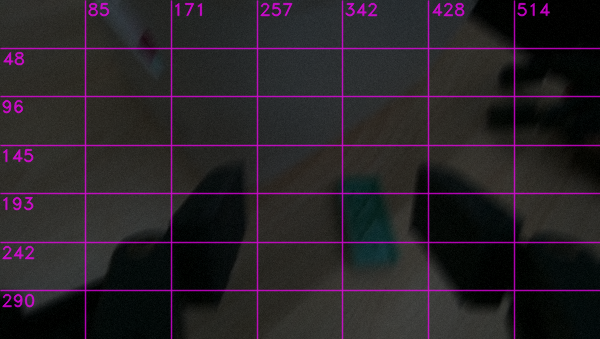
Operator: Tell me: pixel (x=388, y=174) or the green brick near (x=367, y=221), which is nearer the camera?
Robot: the green brick near (x=367, y=221)
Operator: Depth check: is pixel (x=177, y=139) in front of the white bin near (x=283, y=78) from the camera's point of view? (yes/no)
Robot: no
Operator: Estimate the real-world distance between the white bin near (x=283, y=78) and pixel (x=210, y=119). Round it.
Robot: My estimate is 4 centimetres.
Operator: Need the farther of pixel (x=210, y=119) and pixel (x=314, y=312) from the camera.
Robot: Farther: pixel (x=314, y=312)
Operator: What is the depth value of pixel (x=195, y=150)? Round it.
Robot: 18 centimetres from the camera.
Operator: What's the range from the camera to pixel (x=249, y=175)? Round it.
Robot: Approximately 19 centimetres.
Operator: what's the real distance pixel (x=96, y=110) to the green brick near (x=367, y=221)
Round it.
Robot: 22 centimetres or so.
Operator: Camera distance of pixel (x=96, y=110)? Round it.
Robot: Somewhere near 23 centimetres.
